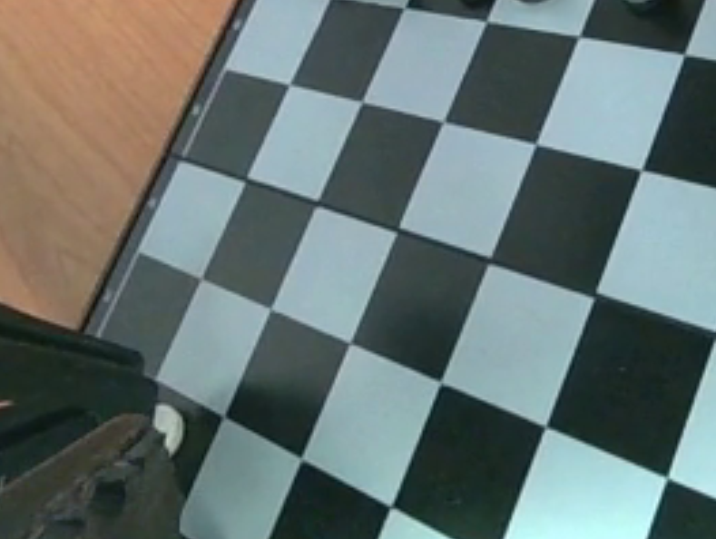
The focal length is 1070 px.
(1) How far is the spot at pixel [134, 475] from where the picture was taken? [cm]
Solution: 9.2
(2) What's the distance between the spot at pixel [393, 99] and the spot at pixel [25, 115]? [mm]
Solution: 196
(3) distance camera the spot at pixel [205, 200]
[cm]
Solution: 34.0
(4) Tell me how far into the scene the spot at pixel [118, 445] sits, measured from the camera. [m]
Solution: 0.091
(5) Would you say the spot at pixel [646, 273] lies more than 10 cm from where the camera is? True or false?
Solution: true
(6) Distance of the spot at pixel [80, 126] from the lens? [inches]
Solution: 16.5
